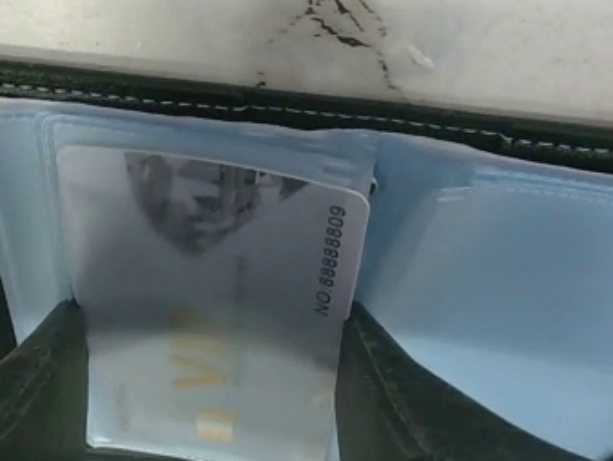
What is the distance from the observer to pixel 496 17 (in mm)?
111

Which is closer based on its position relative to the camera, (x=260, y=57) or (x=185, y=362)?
(x=260, y=57)

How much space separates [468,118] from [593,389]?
7.4 centimetres

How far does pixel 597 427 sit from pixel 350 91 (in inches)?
4.06

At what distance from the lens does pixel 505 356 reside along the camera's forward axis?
0.501ft

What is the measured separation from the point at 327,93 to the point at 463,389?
7.7cm

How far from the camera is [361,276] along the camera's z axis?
0.141 m

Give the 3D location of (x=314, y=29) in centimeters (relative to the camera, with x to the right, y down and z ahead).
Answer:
(0.1, -3.2, 11.3)

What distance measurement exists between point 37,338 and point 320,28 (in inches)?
2.74

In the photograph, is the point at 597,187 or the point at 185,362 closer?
the point at 597,187

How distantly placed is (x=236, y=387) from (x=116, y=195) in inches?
2.03

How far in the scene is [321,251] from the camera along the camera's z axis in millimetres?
127

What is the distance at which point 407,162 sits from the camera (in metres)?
0.124

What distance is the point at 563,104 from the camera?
0.395 feet

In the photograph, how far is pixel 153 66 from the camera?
4.65 inches

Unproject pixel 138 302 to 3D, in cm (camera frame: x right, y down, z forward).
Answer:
(-3.3, 1.4, 13.7)

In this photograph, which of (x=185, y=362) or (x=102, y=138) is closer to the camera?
(x=102, y=138)

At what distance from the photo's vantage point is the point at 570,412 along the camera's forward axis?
0.165 m

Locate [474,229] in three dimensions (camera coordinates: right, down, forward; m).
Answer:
(0.030, 0.000, 0.132)

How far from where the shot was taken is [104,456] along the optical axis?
80 mm
